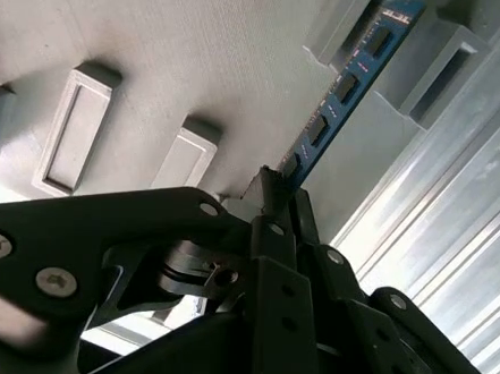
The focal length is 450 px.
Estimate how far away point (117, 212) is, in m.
0.100
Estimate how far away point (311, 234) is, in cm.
14.2
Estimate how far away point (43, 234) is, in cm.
8.4
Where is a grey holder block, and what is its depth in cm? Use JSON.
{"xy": [83, 105], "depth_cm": 18.1}
